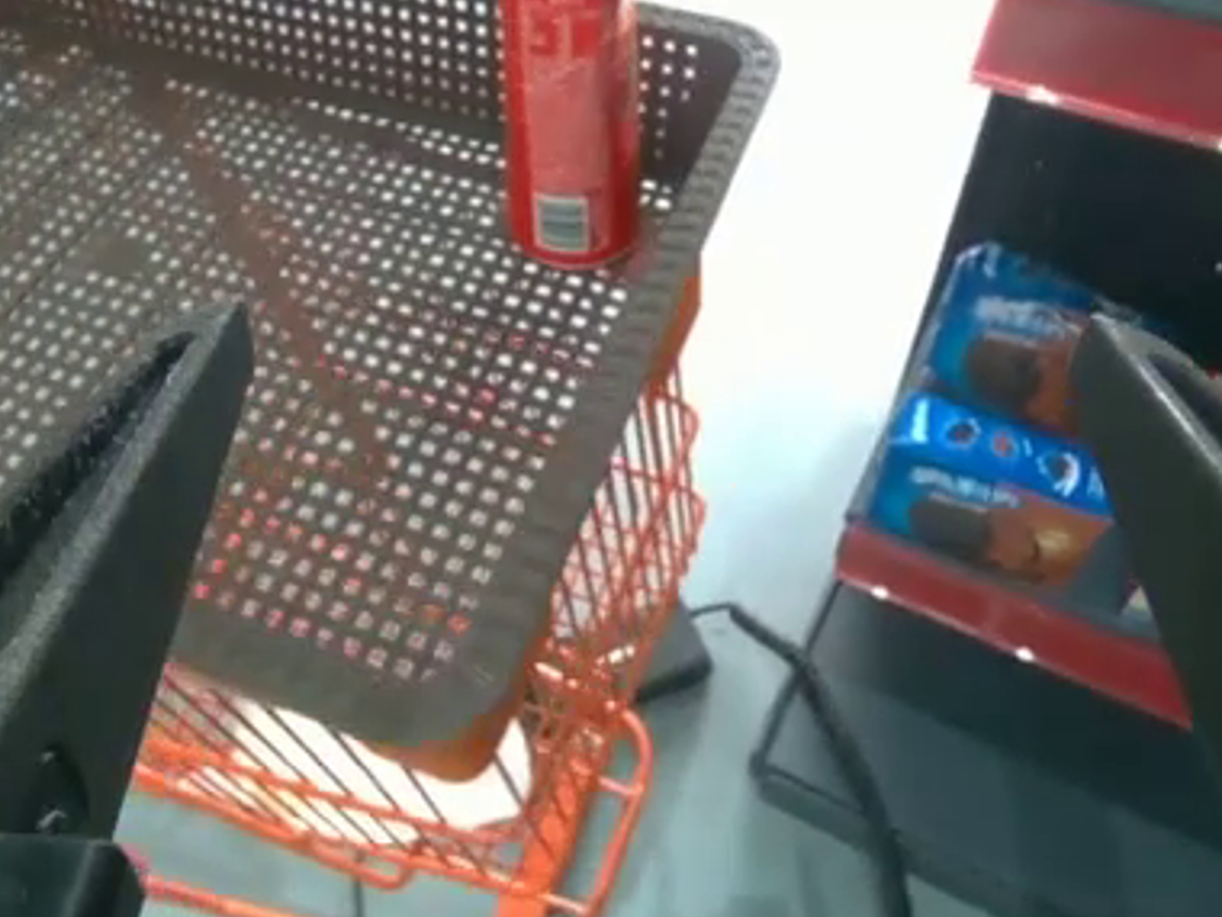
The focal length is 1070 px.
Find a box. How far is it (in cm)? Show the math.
Location: (985, 490)
Opposite edges: (886, 456), (1104, 532)
Apparent size = √((1104 - 886)² + (532 - 456)²) = 231 px
Physical size ≈ 13.4 cm
Depth = focal length × physical size / apparent size = 1070 × 13.4 / 231 = 62.1 cm
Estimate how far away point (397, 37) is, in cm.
53.2
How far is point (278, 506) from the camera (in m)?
0.422
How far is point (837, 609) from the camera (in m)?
1.097
